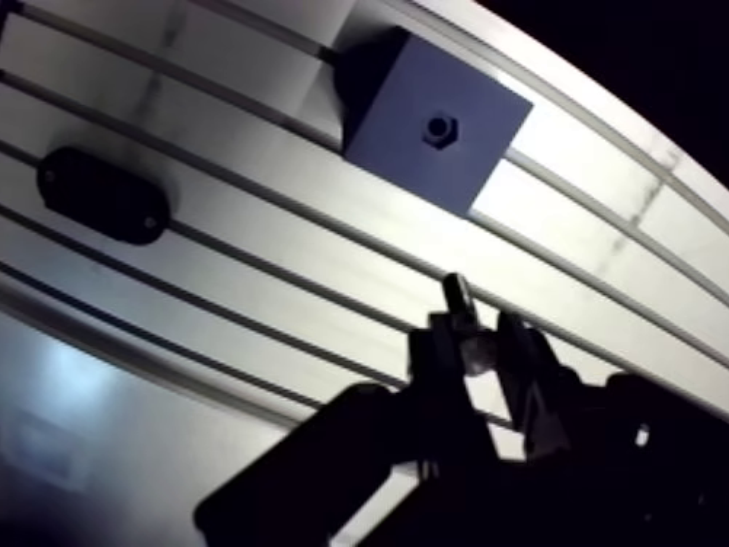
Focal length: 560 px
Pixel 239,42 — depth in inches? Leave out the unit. 12.5
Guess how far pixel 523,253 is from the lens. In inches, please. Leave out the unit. 15.4
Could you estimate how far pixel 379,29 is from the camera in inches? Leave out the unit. 12.4
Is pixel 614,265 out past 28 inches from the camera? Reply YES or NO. NO
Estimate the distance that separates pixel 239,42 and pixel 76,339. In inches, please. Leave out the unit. 10.4
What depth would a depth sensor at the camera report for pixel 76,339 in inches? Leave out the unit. 15.9
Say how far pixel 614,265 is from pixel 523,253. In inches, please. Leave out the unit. 3.1
